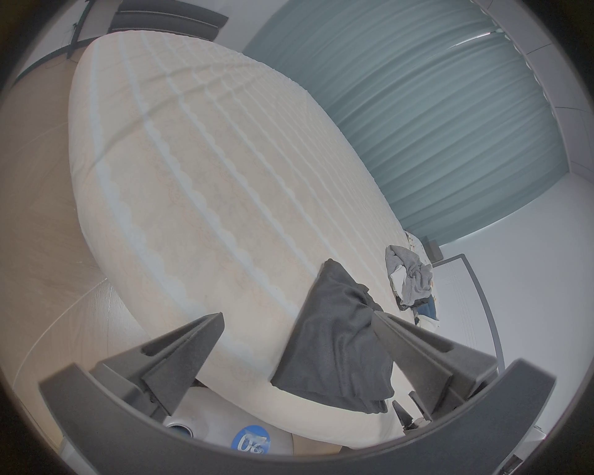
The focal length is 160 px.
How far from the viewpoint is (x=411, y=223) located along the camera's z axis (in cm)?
146.6

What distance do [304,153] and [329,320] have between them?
1.308ft

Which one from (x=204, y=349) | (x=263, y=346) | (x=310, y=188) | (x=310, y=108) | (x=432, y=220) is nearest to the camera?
(x=204, y=349)

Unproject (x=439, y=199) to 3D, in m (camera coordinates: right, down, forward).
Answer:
(1.406, -0.373, 1.213)

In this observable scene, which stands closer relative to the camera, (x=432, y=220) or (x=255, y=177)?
(x=255, y=177)

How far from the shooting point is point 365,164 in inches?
55.75

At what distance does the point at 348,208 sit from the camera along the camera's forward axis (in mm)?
465

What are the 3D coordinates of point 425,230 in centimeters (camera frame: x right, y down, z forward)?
(137.8, -7.1, 142.1)

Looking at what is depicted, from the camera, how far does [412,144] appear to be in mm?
1124

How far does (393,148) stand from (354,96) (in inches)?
24.00

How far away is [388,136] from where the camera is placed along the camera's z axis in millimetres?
1196

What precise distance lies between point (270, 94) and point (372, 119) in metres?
1.229

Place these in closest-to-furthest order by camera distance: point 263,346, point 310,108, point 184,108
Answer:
point 263,346
point 184,108
point 310,108

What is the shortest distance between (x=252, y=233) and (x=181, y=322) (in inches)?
4.99

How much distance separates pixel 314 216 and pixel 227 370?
27.7 cm

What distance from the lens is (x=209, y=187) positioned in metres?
0.178

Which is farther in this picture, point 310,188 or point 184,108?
point 310,188

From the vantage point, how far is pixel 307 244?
10.57 inches

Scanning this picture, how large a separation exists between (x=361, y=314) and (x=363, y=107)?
1701 millimetres

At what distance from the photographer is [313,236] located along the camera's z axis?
0.936 feet

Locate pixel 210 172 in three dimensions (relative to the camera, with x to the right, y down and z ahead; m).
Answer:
(-0.112, -0.085, 0.187)

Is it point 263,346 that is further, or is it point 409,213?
point 409,213

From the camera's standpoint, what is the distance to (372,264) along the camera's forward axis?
0.433 metres
